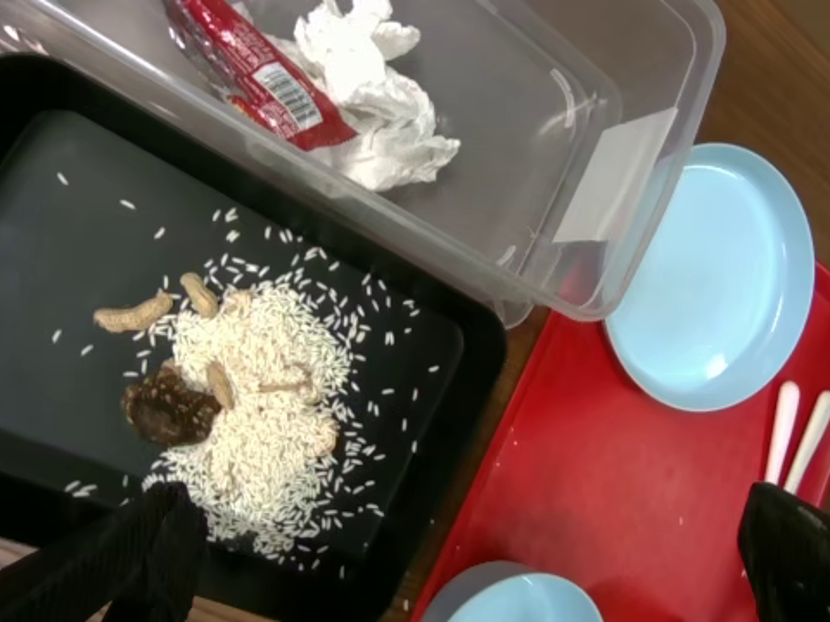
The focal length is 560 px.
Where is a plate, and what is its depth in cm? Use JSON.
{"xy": [708, 318], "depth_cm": 41.3}
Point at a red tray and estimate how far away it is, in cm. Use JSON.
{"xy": [607, 493], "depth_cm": 38.7}
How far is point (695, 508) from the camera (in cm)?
41.8
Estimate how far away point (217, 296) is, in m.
0.29
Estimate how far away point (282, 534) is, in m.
0.30
